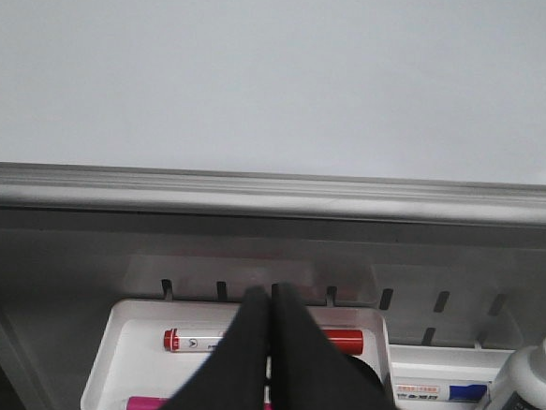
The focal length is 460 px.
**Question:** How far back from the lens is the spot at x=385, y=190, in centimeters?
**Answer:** approximately 23.8 centimeters

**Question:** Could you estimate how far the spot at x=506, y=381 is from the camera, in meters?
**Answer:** approximately 0.294 meters

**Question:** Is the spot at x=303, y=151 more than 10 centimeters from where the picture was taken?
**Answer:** yes

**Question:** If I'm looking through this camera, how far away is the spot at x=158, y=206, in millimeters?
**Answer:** approximately 240 millimeters

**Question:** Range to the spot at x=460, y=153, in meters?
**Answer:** approximately 0.243 meters

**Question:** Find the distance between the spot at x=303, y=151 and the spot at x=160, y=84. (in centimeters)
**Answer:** approximately 8.2 centimeters

